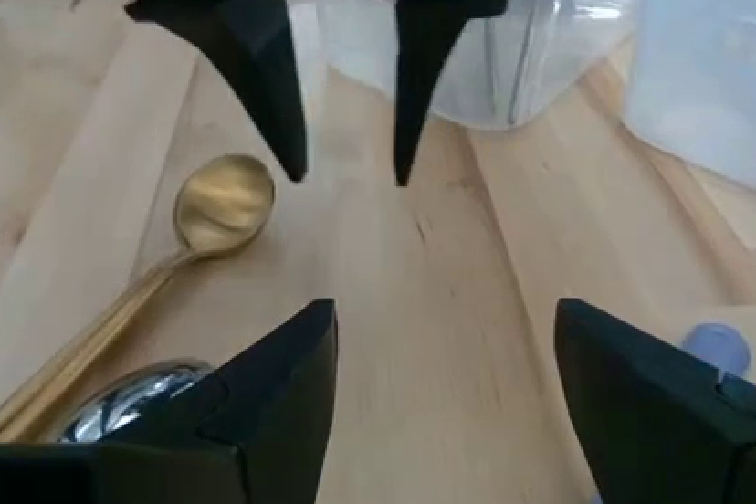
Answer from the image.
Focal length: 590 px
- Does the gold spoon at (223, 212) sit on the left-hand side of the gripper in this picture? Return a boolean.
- true
